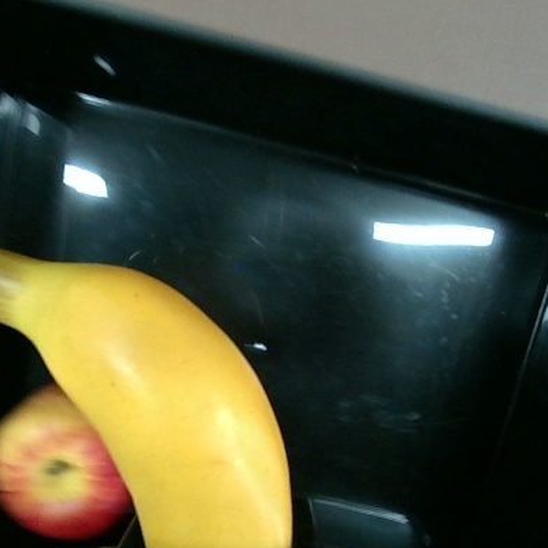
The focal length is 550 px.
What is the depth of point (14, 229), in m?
0.285
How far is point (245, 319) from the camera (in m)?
0.295
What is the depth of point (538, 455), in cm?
27.6
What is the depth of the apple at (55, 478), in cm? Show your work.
Actual span ≈ 6.9 cm
Opposite edges: (5, 415), (99, 533)
Span in pixels = √((99 − 5)² + (533 − 415)²) = 151 px
Depth = focal length × actual span / span in pixels = 550 × 6.9 / 151 = 25.1 cm
